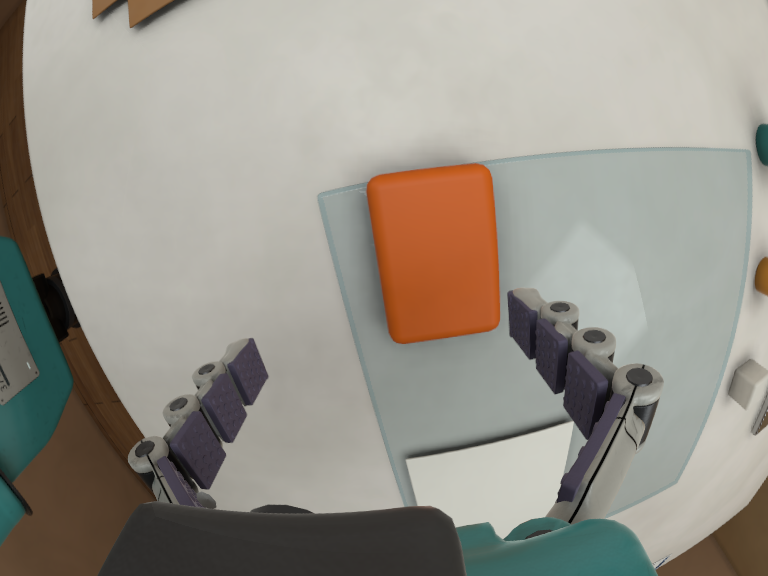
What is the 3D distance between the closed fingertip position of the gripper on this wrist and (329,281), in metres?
0.132

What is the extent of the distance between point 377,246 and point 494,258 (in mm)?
84

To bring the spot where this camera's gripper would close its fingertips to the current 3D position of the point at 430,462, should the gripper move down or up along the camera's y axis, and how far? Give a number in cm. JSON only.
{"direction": "down", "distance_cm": 16.3}

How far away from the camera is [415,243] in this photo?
0.750 feet

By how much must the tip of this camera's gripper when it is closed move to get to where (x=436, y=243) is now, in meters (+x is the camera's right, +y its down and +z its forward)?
(0.037, -0.053, 0.081)

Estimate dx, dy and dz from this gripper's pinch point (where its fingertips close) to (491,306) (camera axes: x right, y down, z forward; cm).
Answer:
(8.2, -0.8, 9.6)

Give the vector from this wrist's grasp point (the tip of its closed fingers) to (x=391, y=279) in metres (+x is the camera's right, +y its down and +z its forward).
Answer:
(0.007, -0.028, 0.090)

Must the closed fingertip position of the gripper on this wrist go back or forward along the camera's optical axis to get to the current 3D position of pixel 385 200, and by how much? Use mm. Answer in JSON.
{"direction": "forward", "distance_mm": 71}

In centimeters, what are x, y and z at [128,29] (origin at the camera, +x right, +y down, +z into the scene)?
(-24.3, -24.6, 18.7)

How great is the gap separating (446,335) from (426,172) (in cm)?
12.1

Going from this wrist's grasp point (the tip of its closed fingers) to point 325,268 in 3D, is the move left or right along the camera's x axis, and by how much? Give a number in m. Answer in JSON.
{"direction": "left", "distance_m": 0.045}

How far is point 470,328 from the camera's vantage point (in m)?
0.250

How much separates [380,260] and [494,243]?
0.082 metres

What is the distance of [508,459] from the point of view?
0.326m

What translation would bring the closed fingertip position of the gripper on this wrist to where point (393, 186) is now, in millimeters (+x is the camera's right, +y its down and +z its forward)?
(8, -89, 68)

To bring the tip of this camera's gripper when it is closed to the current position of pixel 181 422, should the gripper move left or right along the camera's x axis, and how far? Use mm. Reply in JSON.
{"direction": "left", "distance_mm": 65}

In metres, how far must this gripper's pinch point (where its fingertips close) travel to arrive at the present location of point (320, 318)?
0.142

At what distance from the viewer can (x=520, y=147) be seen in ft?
0.762

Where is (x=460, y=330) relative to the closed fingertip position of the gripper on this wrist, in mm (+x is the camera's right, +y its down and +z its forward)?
(59, 10, 103)

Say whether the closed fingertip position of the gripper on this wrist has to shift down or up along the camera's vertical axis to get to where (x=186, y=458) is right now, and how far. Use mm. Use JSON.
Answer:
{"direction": "down", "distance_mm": 31}
